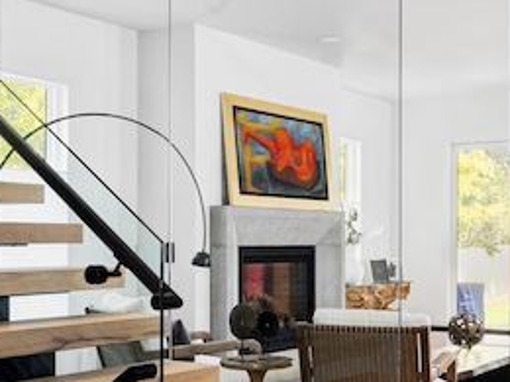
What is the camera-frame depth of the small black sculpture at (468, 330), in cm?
563.7
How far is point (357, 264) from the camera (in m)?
3.219
